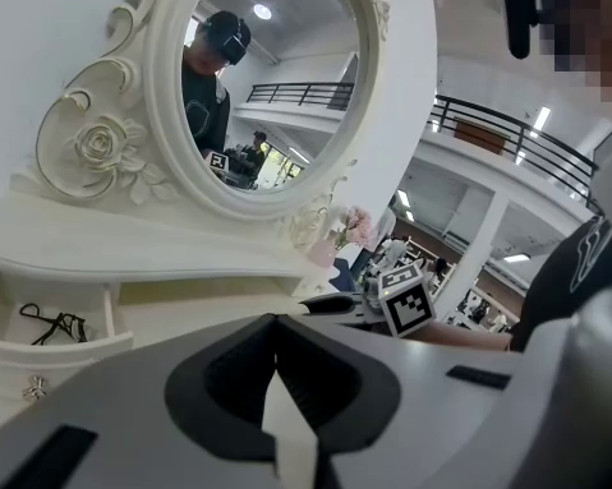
Input: What's the camera depth reading for the surface at (x=258, y=294)?
1) 0.438m 2) 0.620m
Output: 1
Input: Is the surface at (x=113, y=349) more distant from the camera than 0.05m?
1) No 2) Yes
Output: 2
Input: I'd like the distance from the camera to the surface at (x=160, y=365).
1) 0.068m 2) 0.048m 3) 0.097m
Output: 2
Input: Depth estimate for the surface at (x=341, y=63), please.
1) 3.407m 2) 1.745m 3) 0.894m 4) 0.458m
Output: 1
Input: Give me the depth of the surface at (x=272, y=90).
1) 4.303m 2) 8.885m 3) 2.084m
Output: 1
Input: how far apart the surface at (x=376, y=189) and the surface at (x=160, y=365)
1) 1.817m 2) 0.926m 3) 1.297m
Output: 2
Input: Checking: how far is the surface at (x=308, y=263) from my camera right now?
1) 0.534m 2) 2.334m 3) 1.428m 4) 0.873m
Output: 1
Input: how far away is the surface at (x=376, y=189) from the camera in this shot
1) 0.849m 2) 0.177m 3) 0.388m 4) 0.081m
Output: 1
